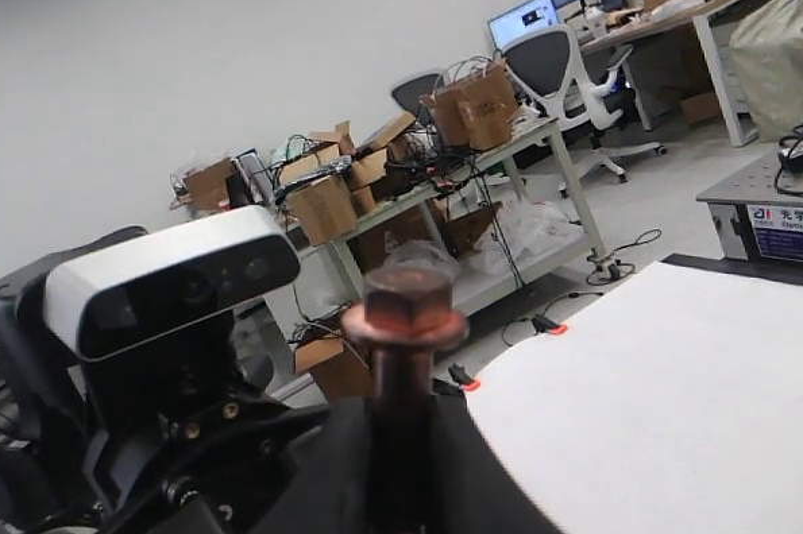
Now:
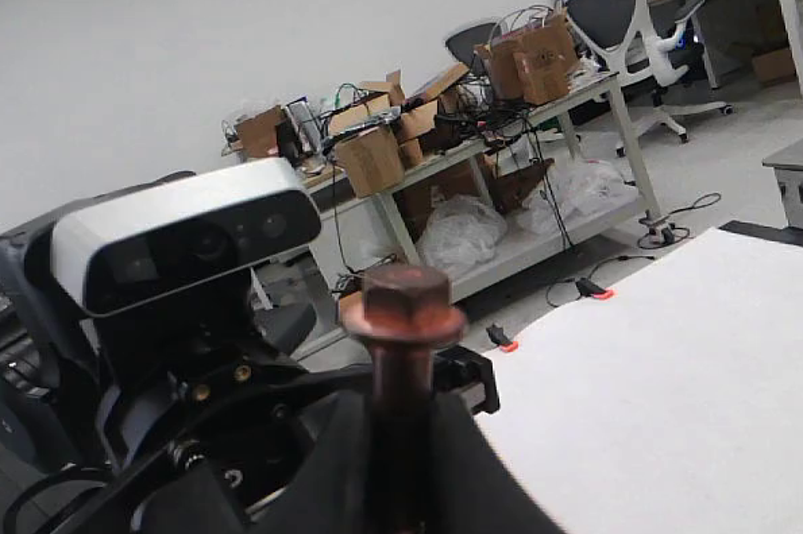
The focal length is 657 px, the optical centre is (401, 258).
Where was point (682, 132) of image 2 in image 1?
[620, 173]
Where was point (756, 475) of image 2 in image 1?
[714, 493]
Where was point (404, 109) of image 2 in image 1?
[354, 158]
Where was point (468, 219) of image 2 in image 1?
[423, 262]
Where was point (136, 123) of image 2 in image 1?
[81, 180]
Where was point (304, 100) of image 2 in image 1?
[254, 152]
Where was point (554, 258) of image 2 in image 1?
[508, 297]
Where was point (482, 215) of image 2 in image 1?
[436, 258]
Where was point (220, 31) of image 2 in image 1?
[167, 87]
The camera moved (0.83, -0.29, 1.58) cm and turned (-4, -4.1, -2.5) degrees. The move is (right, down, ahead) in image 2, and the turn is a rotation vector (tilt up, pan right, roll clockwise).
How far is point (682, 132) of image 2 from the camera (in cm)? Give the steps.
Match in image 1: (620, 173)
Lens distortion: small
Without the rotation = (620, 173) rotated by (4, 4.1, 2.5) degrees = (681, 134)
Disparity in y = 134 - 132 = 2 px, too small to triangulate
Estimated depth: about 319.5 cm
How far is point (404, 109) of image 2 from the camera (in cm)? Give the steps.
Match in image 1: (354, 158)
Lens distortion: small
Without the rotation = (354, 158) rotated by (4, 4.1, 2.5) degrees = (406, 110)
Disparity in x = 406 - 404 = 2 px, too small to triangulate
Estimated depth: about 234.6 cm
